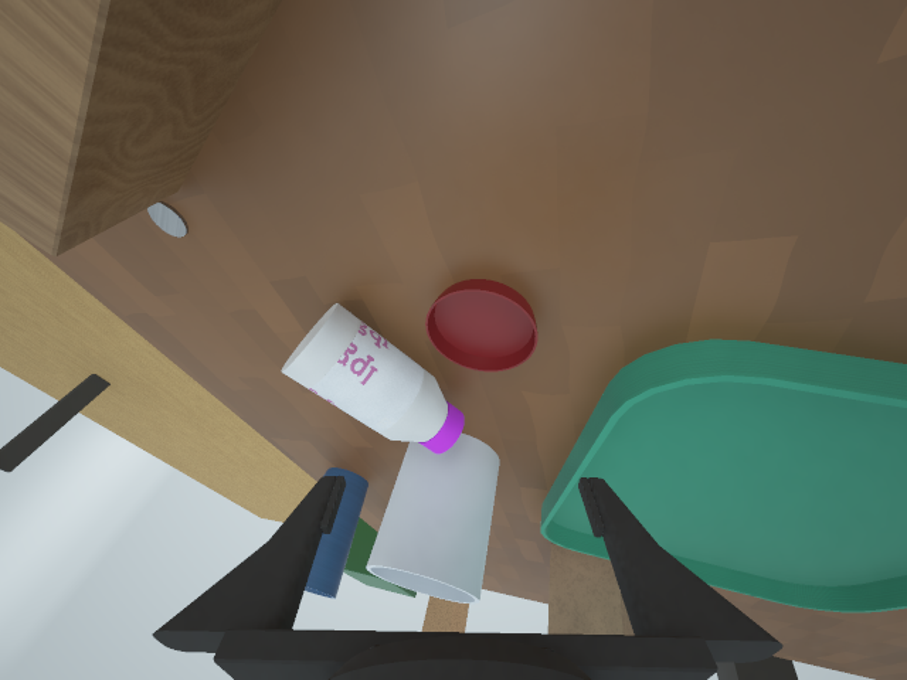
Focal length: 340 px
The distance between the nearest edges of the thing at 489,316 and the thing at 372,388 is 1.8 cm.
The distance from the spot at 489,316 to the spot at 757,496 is 21.8 cm.
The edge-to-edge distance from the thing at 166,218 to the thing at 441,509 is 19.2 cm.
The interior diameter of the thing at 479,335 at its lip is 5.2 cm.
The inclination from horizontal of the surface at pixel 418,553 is 90 degrees.
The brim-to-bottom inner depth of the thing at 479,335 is 0.8 cm.
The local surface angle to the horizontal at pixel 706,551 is 0 degrees.
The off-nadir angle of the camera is 48 degrees.
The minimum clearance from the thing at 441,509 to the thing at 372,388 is 2.9 cm.
